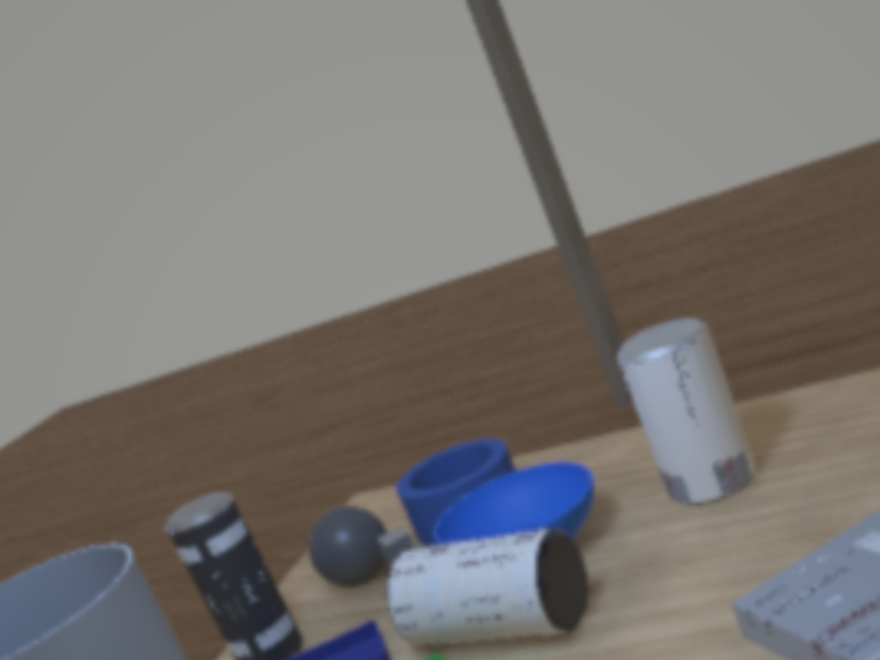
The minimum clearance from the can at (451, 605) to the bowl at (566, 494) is 1.0 cm.
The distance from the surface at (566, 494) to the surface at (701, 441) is 12.6 cm.
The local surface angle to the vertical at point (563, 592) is 0°.
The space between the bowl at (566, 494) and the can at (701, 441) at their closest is 4.7 cm.
